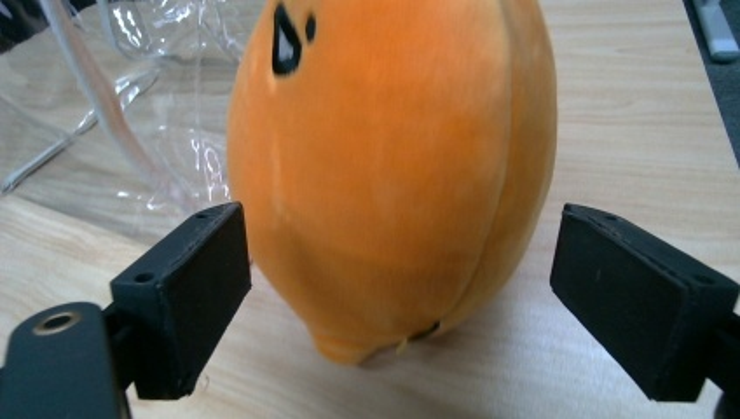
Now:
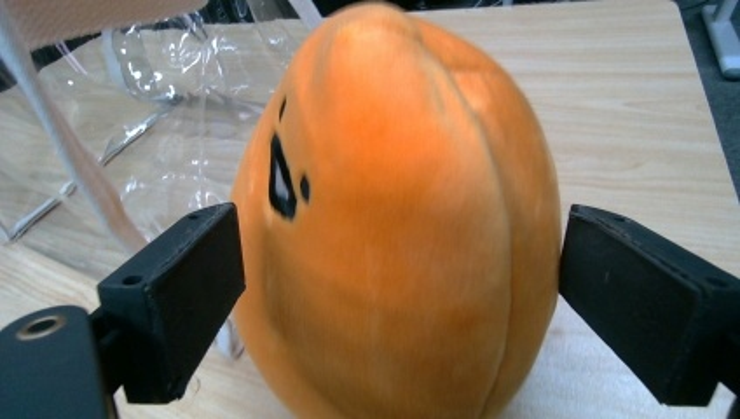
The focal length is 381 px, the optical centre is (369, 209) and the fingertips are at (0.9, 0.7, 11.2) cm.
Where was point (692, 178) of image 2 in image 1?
[681, 112]
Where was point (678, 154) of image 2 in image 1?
[668, 92]
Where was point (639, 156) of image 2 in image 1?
[631, 95]
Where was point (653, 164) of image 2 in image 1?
[644, 102]
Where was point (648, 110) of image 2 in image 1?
[639, 55]
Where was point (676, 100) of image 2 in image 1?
[666, 45]
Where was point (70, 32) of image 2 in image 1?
out of view
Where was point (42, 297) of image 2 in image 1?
[38, 242]
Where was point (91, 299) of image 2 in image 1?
[87, 243]
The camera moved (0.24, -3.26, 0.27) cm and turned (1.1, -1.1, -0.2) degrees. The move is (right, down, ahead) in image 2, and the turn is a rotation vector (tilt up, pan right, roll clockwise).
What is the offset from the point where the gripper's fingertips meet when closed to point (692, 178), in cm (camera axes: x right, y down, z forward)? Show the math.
In image 1: (681, 112)
Lens distortion: small
Without the rotation = (681, 112) rotated by (-1.1, 1.1, 0.2) degrees = (692, 119)
Parallax in y = 119 - 178 = -59 px
Pixels from centre = 119 - 209 = -90 px
Depth = (focal length × move down - pixels from centre × move ahead) / parallax = (381 × (-3.26) - (-90) × 0.27) / (-59) = (-1242.06 - (-24.3)) / (-59) = -1217.76 / (-59) = 20.6 cm
Right of the camera ≈ 17.7 cm
Down from the camera ≈ -1.7 cm
From the fingertips = (right, down, depth) - fingertips = (17.7, -1.7, 20.6) - (0.9, 0.7, 11.2) = (16.8, -2.4, 9.4) cm
Between the fingers? no
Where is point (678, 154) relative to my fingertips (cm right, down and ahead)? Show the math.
In image 1: (668, 92)
Lens distortion: small
Without the rotation = (668, 92) rotated by (-1.1, 1.1, 0.2) degrees = (679, 99)
Parallax in y = 99 - 154 = -55 px
Pixels from centre = 99 - 209 = -110 px
Depth = (focal length × move down - pixels from centre × move ahead) / parallax = (381 × (-3.26) - (-110) × 0.27) / (-55) = (-1242.06 - (-29.7)) / (-55) = -1212.36 / (-55) = 22.0 cm
Right of the camera ≈ 18.1 cm
Down from the camera ≈ -3.2 cm
From the fingertips = (right, down, depth) - fingertips = (18.1, -3.2, 22.0) - (0.9, 0.7, 11.2) = (17.2, -3.9, 10.8) cm
Between the fingers? no
